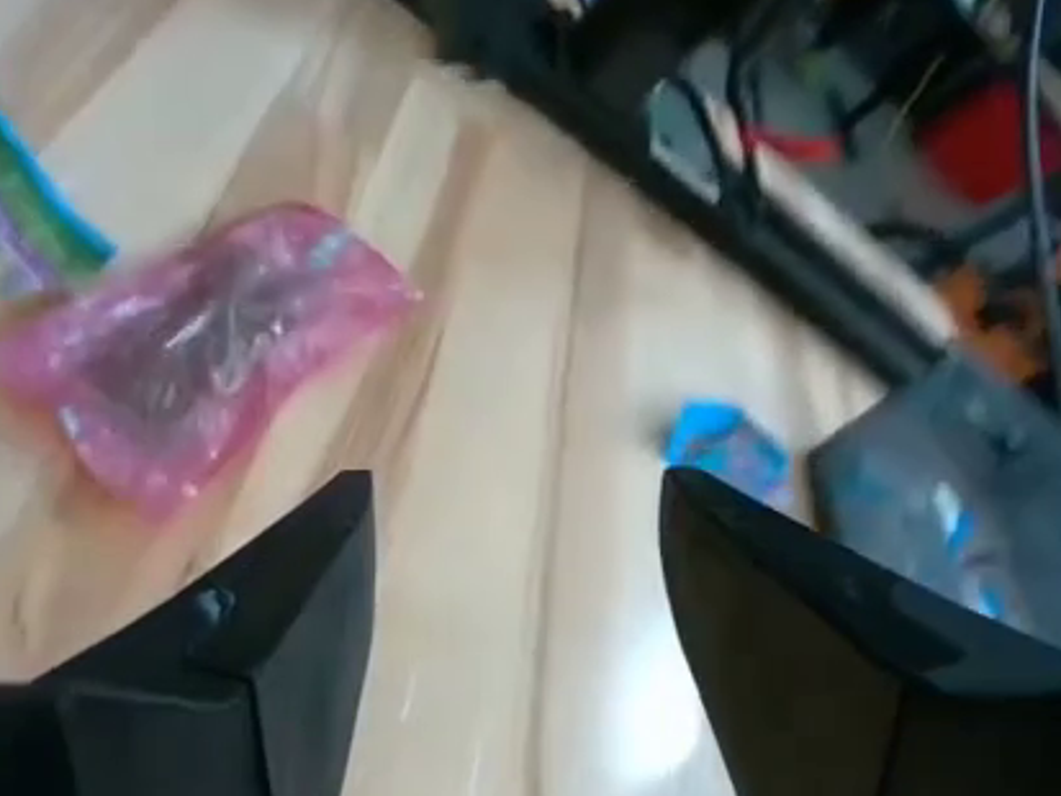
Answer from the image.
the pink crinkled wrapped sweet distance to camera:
0.226 m
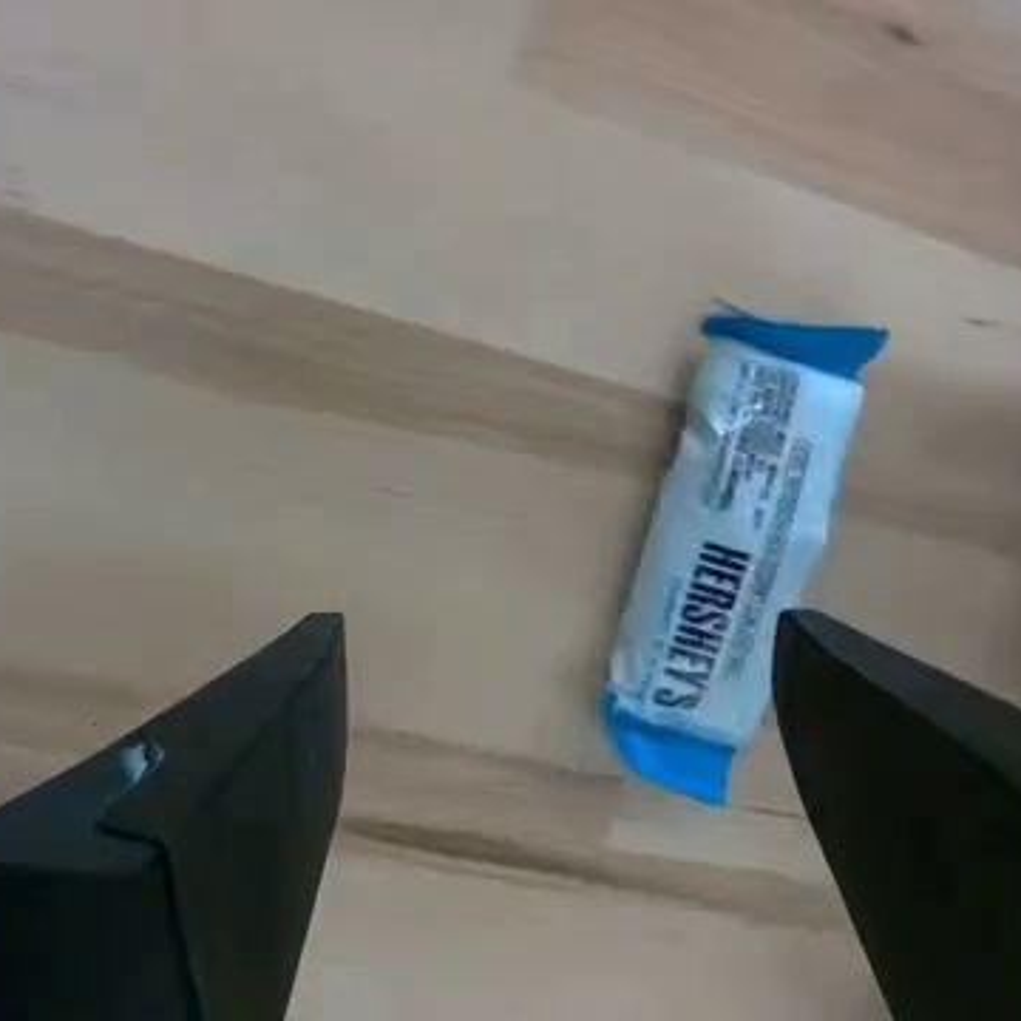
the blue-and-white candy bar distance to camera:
0.165 m
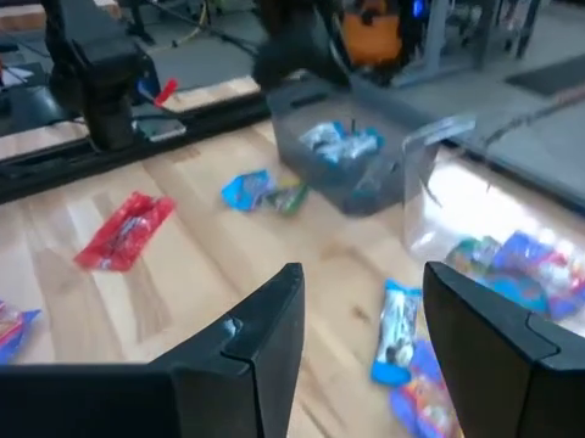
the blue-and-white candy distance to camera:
0.312 m
